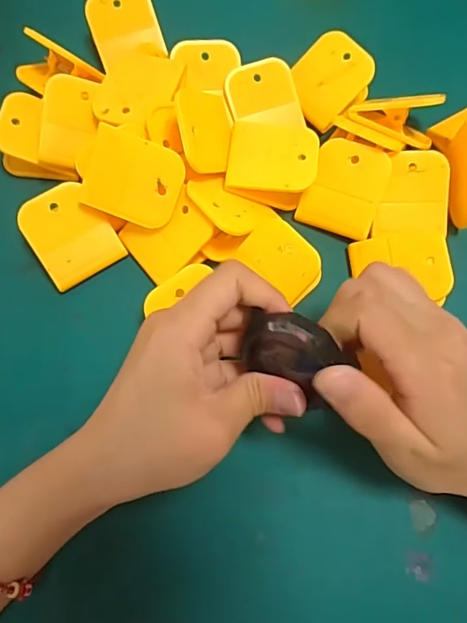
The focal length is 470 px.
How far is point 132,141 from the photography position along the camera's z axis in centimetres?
26.9

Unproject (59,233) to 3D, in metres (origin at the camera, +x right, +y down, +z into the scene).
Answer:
(-0.106, -0.047, 0.287)

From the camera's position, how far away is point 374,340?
0.193 meters

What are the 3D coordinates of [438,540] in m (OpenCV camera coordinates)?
(0.109, 0.122, 0.251)

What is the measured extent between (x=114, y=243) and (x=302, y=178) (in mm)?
124

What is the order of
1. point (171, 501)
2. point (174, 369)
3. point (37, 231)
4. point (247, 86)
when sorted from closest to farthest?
1. point (174, 369)
2. point (171, 501)
3. point (37, 231)
4. point (247, 86)

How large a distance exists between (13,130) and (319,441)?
27.0cm

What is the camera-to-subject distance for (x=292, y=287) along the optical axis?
27.5 centimetres

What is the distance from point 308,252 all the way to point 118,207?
11.6cm

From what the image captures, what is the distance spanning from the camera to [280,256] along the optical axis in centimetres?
27.7

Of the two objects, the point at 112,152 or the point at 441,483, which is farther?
the point at 112,152

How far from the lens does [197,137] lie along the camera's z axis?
0.900 ft

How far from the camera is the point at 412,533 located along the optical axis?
0.251 metres

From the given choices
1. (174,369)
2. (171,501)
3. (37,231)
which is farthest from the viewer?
(37,231)

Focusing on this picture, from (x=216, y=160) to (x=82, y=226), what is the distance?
0.092m

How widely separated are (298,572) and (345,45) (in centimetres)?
33.3

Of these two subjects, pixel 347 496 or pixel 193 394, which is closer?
pixel 193 394

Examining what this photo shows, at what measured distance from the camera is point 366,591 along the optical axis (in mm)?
255

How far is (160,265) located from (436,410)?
178 millimetres

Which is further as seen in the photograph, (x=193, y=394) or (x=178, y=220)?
(x=178, y=220)

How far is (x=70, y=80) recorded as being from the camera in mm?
295

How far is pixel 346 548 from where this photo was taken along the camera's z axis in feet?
0.845

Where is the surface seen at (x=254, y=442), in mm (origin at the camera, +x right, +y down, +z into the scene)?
(12, 73, 261)
